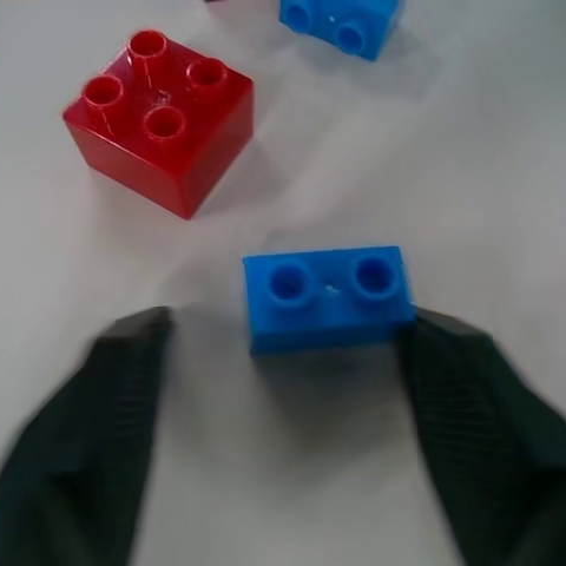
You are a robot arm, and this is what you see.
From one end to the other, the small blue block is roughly 33mm.
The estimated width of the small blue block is 21mm.
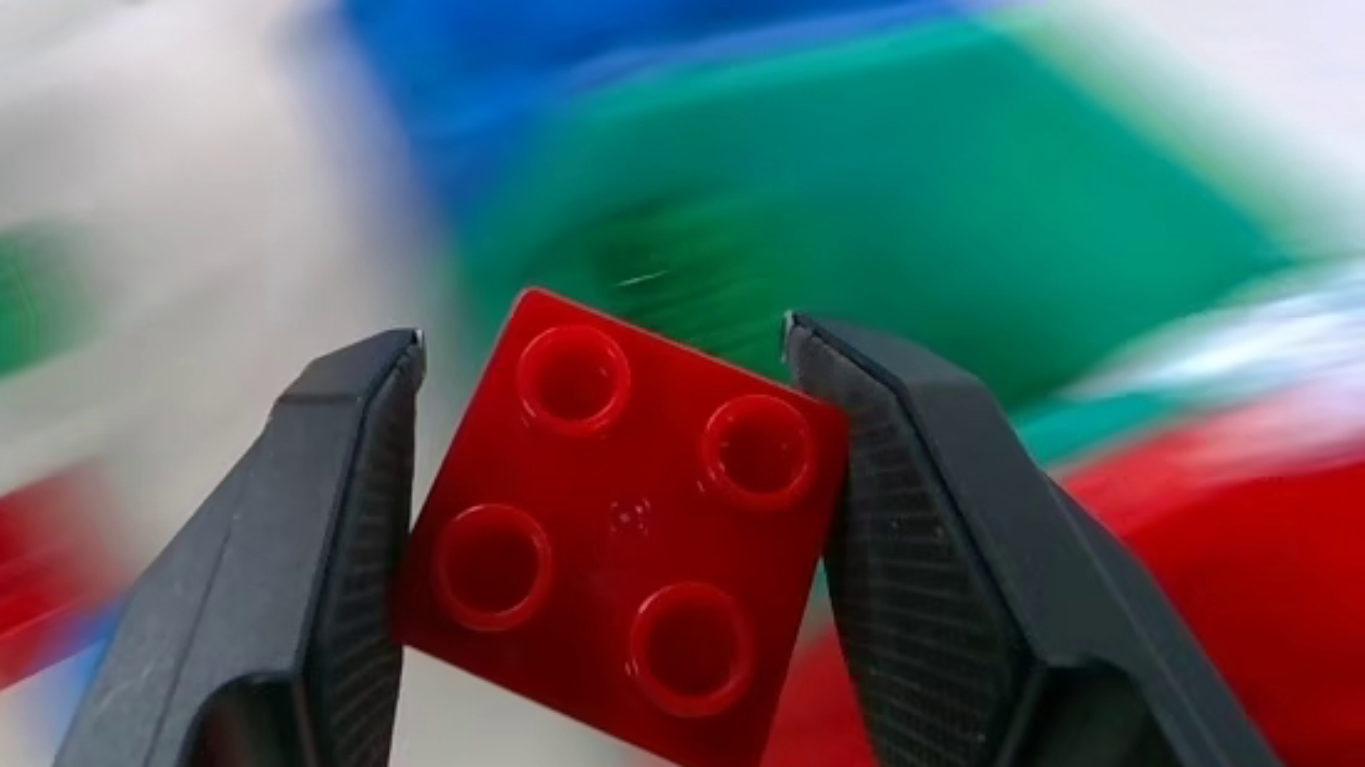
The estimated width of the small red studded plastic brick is 32mm.
